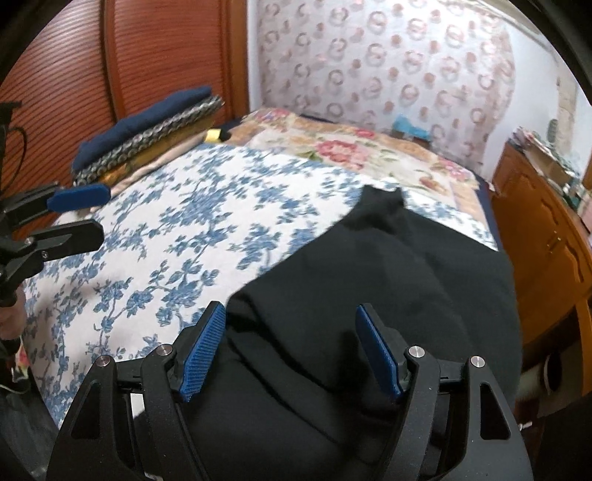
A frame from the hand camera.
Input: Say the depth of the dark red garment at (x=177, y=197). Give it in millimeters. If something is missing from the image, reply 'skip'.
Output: skip
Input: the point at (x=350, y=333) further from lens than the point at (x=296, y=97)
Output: No.
